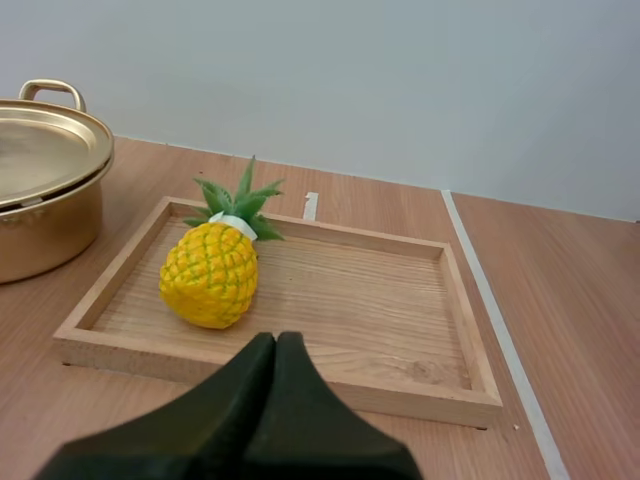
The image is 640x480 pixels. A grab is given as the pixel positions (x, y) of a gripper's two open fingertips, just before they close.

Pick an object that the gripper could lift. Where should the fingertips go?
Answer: [[143, 284], [273, 279]]

